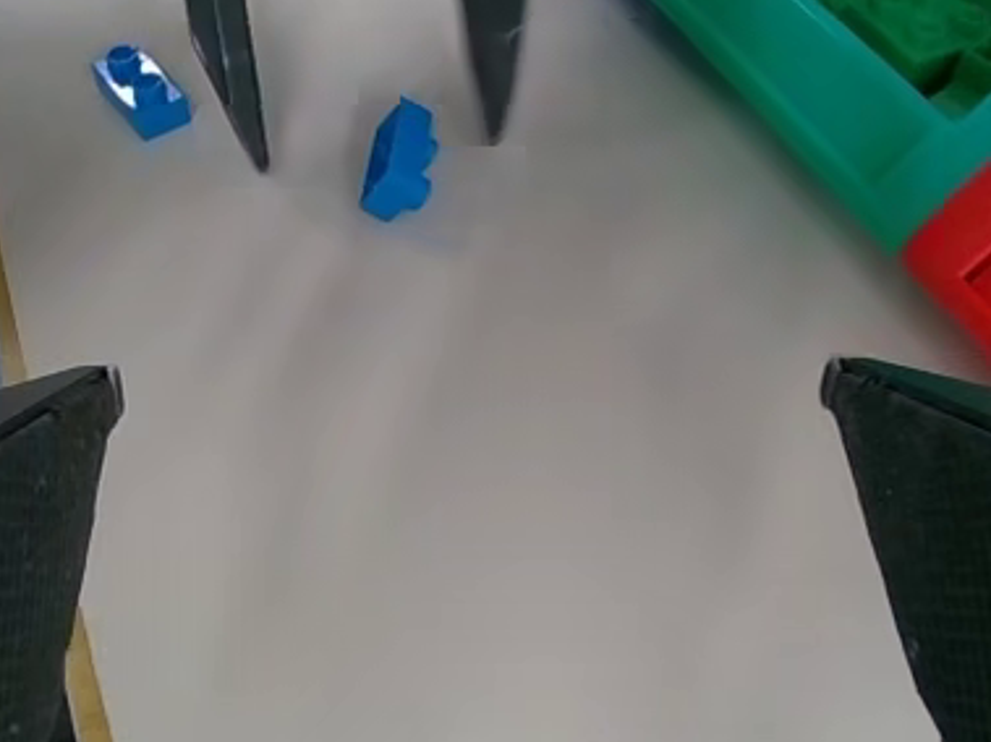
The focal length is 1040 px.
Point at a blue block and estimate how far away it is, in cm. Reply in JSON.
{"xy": [396, 158], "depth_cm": 26.4}
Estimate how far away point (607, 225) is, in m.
0.268
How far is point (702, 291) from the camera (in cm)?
25.3
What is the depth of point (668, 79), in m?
0.304
